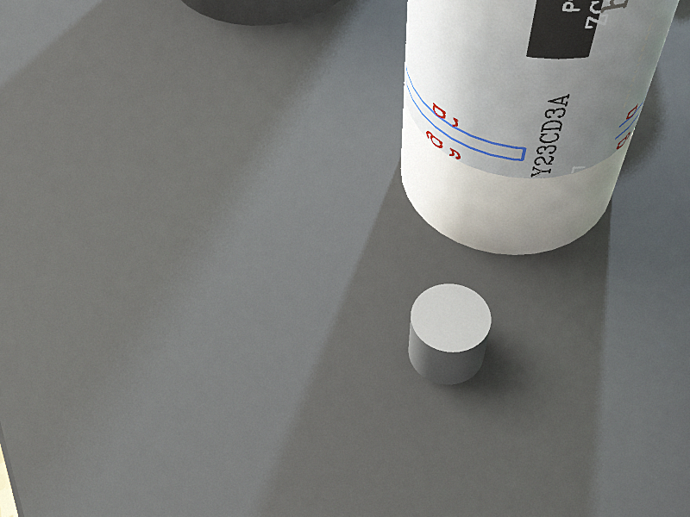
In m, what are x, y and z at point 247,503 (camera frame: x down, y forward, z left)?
(0.070, 0.261, 0.028)

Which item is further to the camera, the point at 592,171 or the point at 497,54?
the point at 592,171

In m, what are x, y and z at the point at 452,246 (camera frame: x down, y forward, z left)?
(-0.004, 0.311, -0.037)

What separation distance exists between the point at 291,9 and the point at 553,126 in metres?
0.156

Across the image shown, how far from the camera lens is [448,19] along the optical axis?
0.795 ft

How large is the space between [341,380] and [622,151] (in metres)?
0.114

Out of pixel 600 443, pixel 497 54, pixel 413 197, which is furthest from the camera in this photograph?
pixel 413 197

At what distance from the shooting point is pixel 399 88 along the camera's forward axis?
35.5cm

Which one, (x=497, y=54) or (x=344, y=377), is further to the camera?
(x=344, y=377)

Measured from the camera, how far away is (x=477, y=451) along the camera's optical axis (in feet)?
0.879

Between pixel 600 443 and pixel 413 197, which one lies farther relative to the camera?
pixel 413 197

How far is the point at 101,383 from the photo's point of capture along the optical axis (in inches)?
11.17

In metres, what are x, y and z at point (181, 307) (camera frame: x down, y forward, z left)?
(0.016, 0.299, 0.054)

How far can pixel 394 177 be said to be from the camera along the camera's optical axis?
329 mm

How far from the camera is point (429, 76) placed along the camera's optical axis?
0.265m

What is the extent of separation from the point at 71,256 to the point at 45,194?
0.031 m

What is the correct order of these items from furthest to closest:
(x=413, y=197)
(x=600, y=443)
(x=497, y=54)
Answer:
(x=413, y=197), (x=600, y=443), (x=497, y=54)

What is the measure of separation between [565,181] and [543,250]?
0.036 metres

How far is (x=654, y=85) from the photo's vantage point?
1.158 ft

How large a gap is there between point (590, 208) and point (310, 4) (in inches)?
5.91

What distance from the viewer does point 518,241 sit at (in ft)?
0.991

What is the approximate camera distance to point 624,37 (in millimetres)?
235

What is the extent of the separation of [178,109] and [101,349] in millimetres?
107
